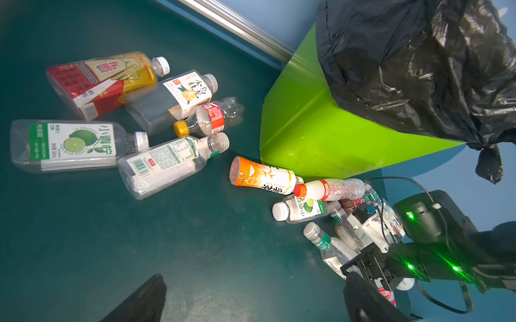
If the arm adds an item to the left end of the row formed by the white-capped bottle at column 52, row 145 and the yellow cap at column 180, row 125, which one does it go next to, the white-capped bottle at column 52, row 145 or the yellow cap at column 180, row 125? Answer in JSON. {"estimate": "the white-capped bottle"}
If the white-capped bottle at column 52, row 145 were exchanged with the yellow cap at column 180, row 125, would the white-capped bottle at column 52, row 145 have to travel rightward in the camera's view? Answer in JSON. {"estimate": "yes"}
